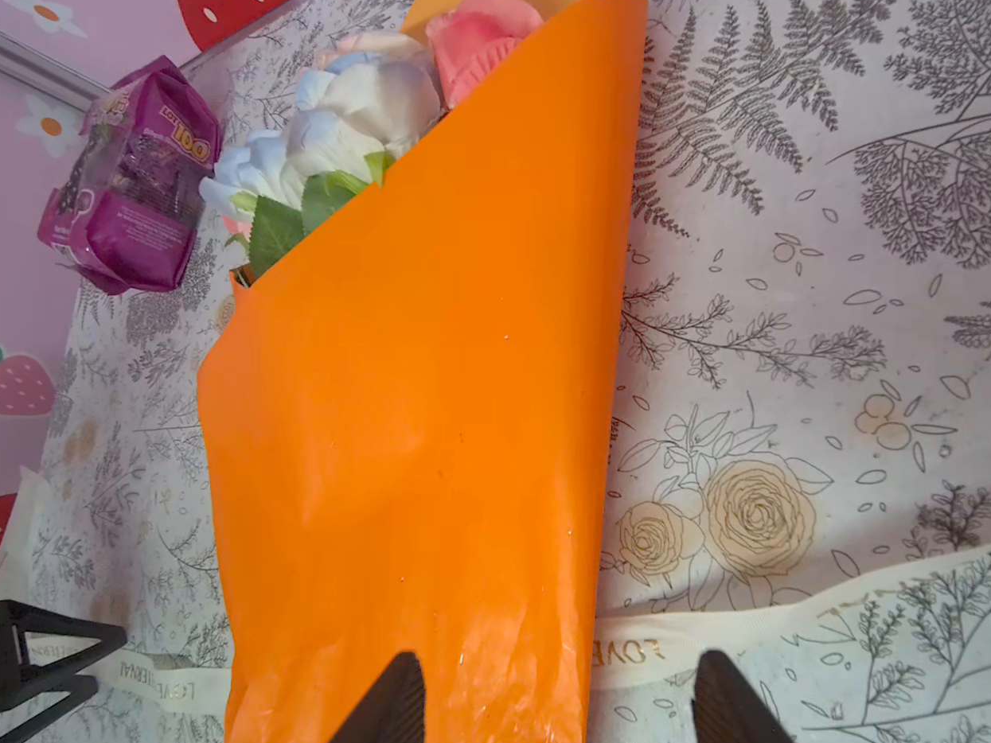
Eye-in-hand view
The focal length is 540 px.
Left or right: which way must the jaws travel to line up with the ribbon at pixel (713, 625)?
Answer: right
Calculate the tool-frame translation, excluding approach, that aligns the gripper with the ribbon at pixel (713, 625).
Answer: 5.8 cm right, then 7.4 cm down
